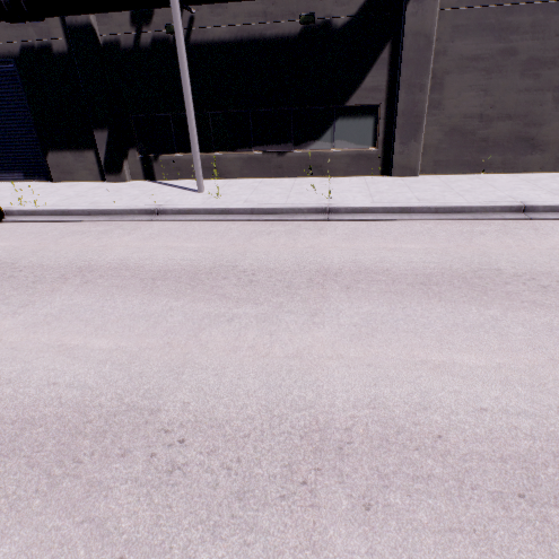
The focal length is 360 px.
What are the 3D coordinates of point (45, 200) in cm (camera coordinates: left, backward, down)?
(785, -1209, -268)

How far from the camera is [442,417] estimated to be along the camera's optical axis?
3.80m

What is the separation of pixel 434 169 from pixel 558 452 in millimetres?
11265

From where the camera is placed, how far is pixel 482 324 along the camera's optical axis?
5197 millimetres

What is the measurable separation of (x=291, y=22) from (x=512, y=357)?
11644 millimetres

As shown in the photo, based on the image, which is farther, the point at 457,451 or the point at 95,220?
the point at 95,220

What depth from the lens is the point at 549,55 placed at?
1082 centimetres

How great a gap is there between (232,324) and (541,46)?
1279 centimetres

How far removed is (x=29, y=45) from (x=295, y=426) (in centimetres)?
1591

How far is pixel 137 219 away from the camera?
10360 mm

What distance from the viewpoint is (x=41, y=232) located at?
32.6 ft

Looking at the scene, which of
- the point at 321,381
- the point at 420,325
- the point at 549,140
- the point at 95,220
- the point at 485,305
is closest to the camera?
the point at 321,381

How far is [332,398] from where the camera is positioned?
13.5ft

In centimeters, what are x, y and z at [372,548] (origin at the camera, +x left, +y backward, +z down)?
(-69, -277, 201)

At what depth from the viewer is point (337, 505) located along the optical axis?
3.06 metres

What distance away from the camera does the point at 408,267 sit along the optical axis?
6957mm

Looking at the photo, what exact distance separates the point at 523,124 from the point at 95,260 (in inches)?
533

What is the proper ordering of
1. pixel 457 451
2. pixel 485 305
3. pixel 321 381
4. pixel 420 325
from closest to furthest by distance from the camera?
1. pixel 457 451
2. pixel 321 381
3. pixel 420 325
4. pixel 485 305

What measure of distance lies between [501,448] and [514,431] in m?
0.29

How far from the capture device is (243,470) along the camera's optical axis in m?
3.38

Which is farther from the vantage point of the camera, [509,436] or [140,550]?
[509,436]

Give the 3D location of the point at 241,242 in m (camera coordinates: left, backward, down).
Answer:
(0.91, -8.54, -0.90)

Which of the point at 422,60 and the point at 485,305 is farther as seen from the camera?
the point at 422,60
